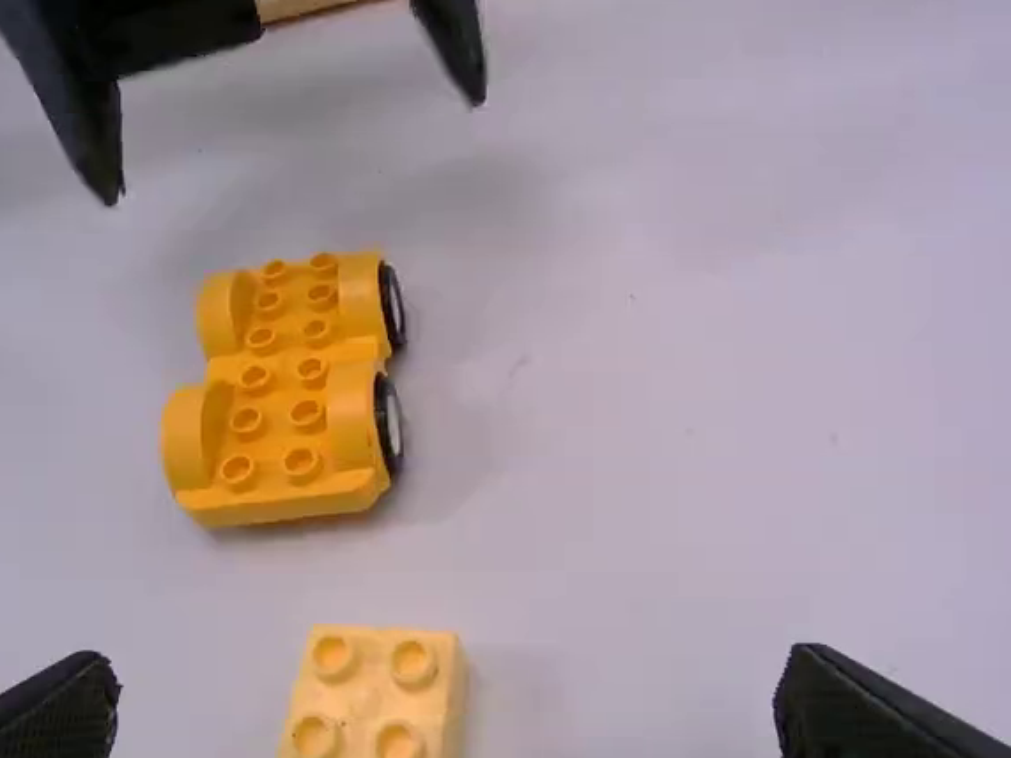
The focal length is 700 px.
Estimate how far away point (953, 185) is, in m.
0.243
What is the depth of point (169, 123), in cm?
36.8
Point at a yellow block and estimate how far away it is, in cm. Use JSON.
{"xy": [395, 700], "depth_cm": 13.7}
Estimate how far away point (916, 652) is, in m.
0.148
